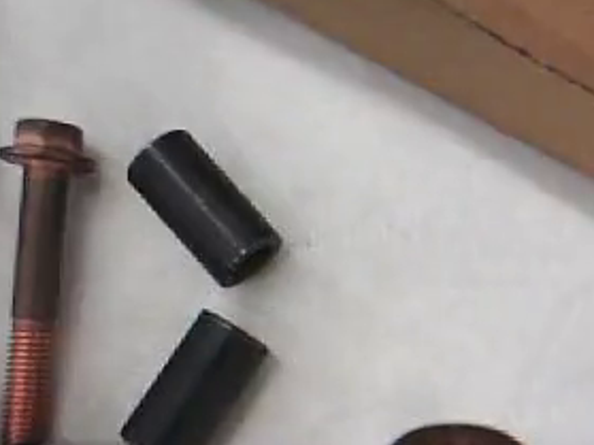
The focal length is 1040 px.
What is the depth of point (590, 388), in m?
0.227
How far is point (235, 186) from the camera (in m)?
0.219
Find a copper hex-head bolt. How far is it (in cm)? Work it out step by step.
Location: (45, 150)
Edges: (45, 119), (49, 432)
Size in the image = sqrt((49 - 45)**2 + (432 - 119)**2) = 313 px
Real size ~ 6.6 cm
Depth = focal length * real size / size in the image = 1040 * 6.6 / 313 = 21.9 cm
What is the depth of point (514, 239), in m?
0.226
